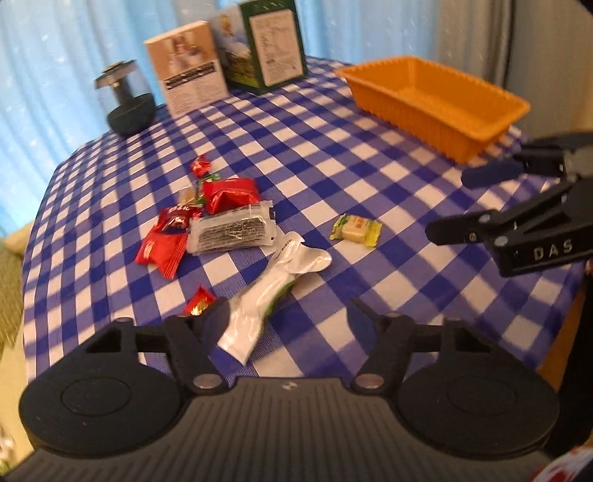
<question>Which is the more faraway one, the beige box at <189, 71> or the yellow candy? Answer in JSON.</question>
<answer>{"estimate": "beige box"}</answer>
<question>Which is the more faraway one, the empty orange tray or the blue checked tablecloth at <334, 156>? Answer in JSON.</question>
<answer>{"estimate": "empty orange tray"}</answer>
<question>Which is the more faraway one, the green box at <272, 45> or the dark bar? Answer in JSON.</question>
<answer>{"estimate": "green box"}</answer>
